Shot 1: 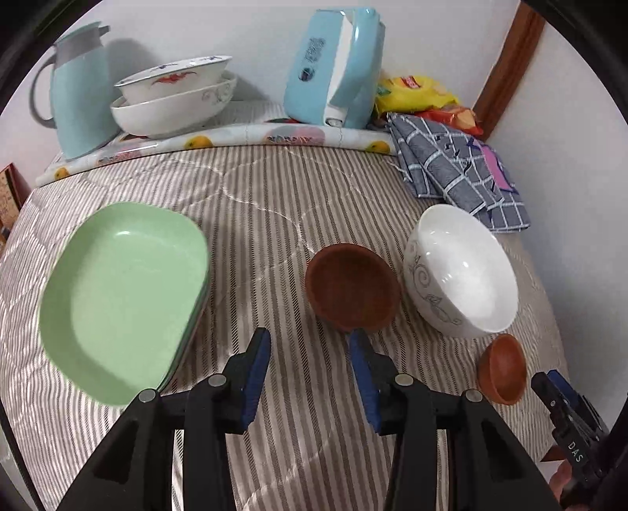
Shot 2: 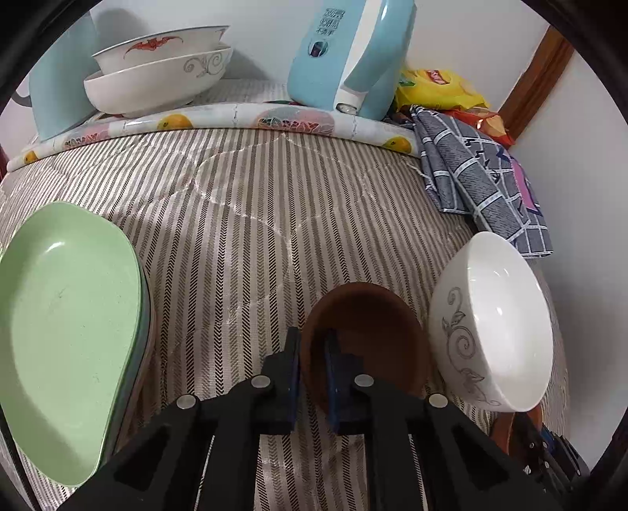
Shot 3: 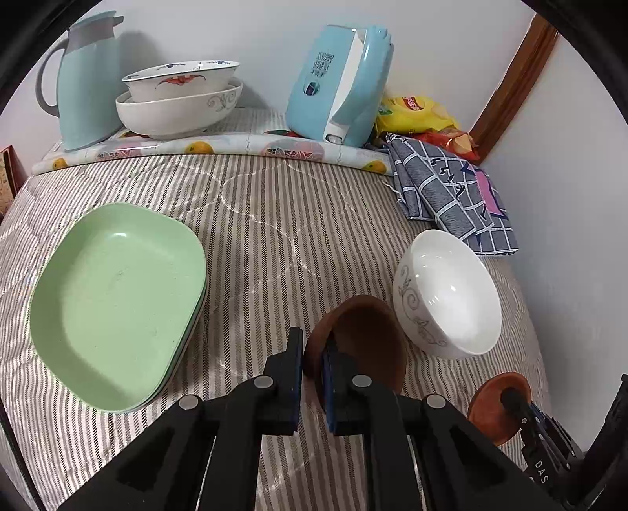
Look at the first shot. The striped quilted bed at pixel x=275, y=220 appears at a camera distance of 222 millimeters.
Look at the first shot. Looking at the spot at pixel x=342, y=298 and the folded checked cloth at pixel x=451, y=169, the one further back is the folded checked cloth at pixel x=451, y=169.
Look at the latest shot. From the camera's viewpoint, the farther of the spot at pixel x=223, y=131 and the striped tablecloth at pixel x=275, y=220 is the spot at pixel x=223, y=131.
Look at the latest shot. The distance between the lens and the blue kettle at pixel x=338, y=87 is 254 millimeters.
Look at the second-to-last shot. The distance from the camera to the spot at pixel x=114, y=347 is 67 millimeters.
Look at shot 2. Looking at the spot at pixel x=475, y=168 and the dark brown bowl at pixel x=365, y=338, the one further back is the spot at pixel x=475, y=168.
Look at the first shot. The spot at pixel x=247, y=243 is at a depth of 204 millimeters.
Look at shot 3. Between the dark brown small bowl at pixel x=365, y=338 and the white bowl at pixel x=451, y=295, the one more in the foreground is the dark brown small bowl.
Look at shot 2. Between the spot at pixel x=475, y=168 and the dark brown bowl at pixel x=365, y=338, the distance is 201 millimeters.
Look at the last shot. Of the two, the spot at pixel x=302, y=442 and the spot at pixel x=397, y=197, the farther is the spot at pixel x=397, y=197.
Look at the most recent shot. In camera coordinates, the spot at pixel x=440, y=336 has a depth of 150 millimeters.
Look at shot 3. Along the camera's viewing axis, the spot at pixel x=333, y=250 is 237 millimeters out.
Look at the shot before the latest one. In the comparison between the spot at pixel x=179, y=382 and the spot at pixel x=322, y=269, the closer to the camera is the spot at pixel x=179, y=382.
